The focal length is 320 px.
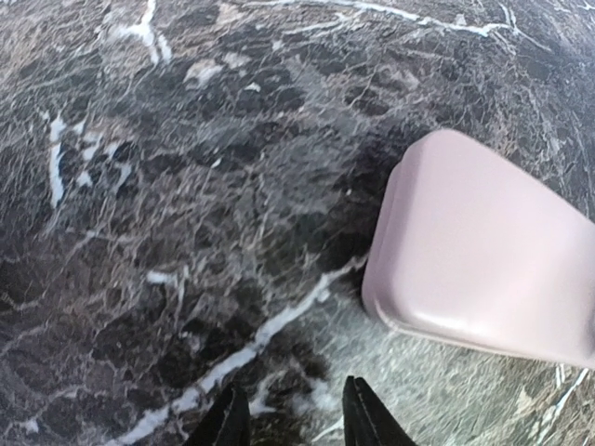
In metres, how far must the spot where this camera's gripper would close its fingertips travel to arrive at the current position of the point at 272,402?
0.02

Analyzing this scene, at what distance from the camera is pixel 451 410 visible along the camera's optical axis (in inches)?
4.45

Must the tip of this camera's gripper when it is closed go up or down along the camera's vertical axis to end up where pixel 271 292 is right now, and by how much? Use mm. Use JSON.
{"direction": "up", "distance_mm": 30}

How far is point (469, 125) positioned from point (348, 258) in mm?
92

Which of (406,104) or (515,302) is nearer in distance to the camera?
(515,302)

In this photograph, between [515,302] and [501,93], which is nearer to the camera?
[515,302]

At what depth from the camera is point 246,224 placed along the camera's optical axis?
11.2 cm

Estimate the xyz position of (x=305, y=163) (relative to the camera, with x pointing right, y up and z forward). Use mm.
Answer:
(6, 23, 118)

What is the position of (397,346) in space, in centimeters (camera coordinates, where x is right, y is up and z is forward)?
(4.2, -4.8, 11.4)

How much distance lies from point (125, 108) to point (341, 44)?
0.324 ft

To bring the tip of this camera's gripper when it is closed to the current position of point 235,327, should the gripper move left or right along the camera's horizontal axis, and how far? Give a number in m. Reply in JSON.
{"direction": "left", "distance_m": 0.021}

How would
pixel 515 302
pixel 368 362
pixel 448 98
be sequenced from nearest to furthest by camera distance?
pixel 515 302
pixel 368 362
pixel 448 98

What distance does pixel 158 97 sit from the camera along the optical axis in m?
0.11

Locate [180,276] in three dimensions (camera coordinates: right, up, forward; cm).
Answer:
(-3.8, -1.8, 10.6)

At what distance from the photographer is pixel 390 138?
0.412ft

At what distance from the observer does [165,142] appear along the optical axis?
11.2cm

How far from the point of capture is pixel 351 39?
0.430 feet

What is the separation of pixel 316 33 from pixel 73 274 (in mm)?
144

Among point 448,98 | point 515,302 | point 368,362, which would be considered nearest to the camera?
point 515,302

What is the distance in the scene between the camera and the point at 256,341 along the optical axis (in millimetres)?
107

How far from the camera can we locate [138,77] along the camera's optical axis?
0.11m

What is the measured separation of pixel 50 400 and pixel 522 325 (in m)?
0.18

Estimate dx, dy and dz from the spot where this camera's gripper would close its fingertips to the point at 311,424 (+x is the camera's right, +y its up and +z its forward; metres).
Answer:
(0.006, -0.022, 0.012)

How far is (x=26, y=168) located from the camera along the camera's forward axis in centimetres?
10.1

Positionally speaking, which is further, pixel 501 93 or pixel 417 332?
pixel 501 93

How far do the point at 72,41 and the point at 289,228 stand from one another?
137mm

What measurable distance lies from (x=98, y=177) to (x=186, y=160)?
0.04 metres
